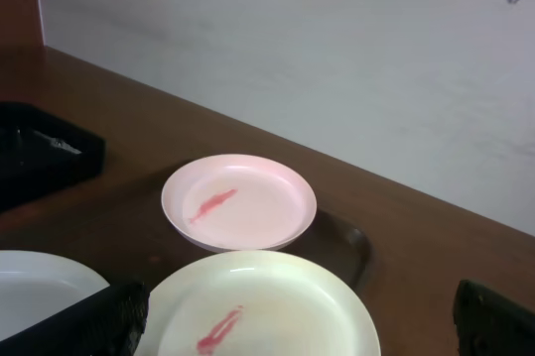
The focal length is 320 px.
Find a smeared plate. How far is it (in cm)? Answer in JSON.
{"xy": [238, 201], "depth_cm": 42.7}
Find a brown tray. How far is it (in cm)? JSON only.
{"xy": [115, 233], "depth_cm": 33.4}
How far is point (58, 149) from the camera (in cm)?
44.1
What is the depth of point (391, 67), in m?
0.55
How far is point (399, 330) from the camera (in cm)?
31.0
